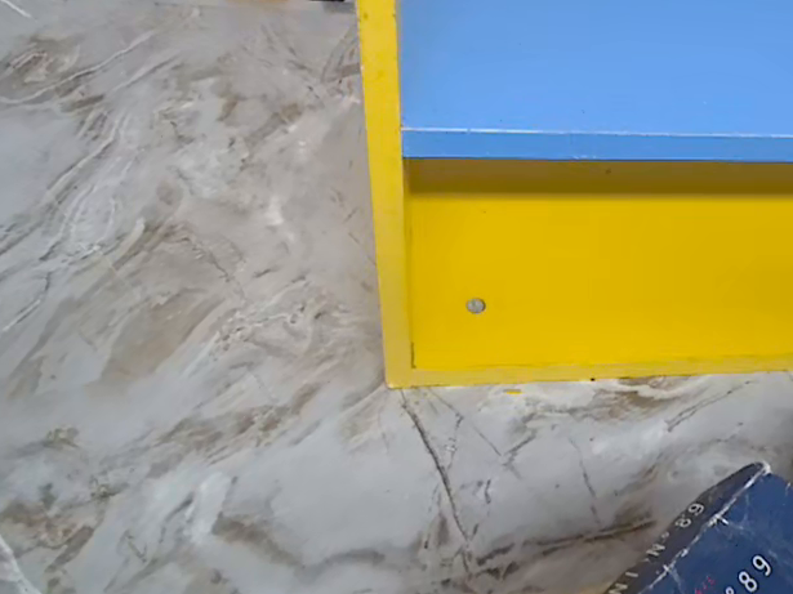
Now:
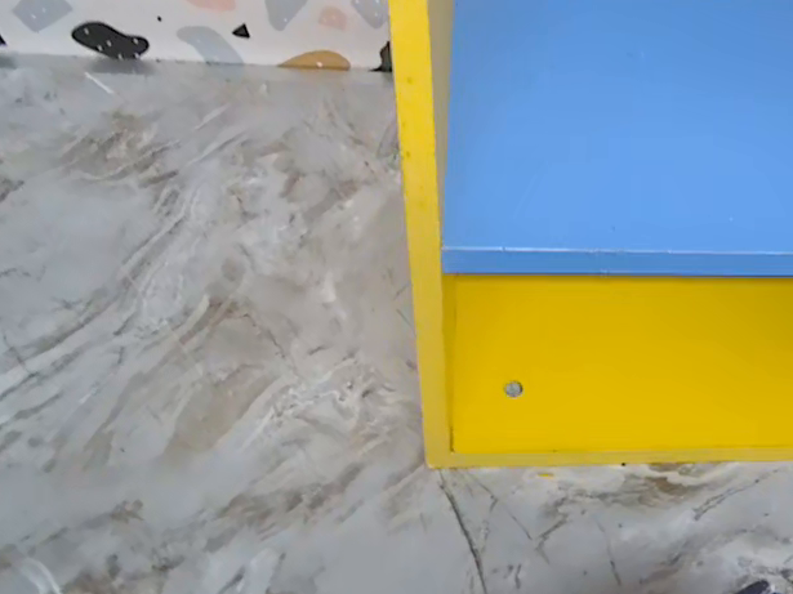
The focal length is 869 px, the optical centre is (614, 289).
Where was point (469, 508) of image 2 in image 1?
[434, 426]
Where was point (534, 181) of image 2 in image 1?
[498, 65]
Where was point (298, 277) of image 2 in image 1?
[241, 201]
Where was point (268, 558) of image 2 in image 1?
[219, 482]
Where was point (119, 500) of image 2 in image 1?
[51, 428]
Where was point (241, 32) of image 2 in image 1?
out of view
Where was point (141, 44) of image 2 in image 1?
out of view
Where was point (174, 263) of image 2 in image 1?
[104, 187]
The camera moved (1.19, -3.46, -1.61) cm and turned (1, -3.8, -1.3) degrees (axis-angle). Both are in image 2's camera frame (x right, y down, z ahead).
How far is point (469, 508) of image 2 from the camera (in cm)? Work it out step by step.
Same point in image 1: (434, 426)
Lens distortion: small, but non-square pixels can throw off triangulation
Depth by eye ≈ 41.7 cm
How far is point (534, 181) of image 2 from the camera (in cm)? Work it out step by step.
Same point in image 1: (498, 65)
Lens distortion: small, but non-square pixels can throw off triangulation
Depth by eye ≈ 35.6 cm
